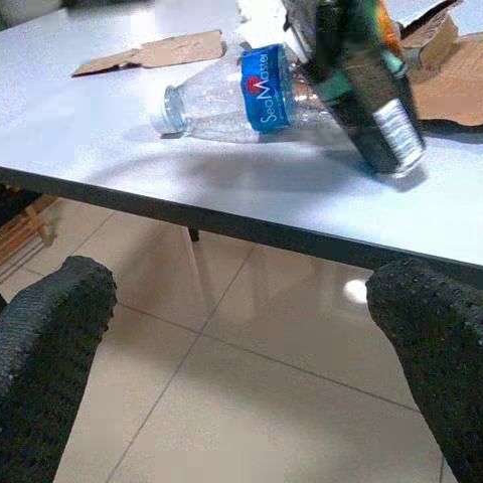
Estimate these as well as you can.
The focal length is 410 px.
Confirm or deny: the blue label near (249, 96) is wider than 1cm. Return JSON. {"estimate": true}
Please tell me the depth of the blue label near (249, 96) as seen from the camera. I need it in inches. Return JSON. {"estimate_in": 9.5}
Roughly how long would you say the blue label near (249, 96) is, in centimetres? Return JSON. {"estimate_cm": 4.8}
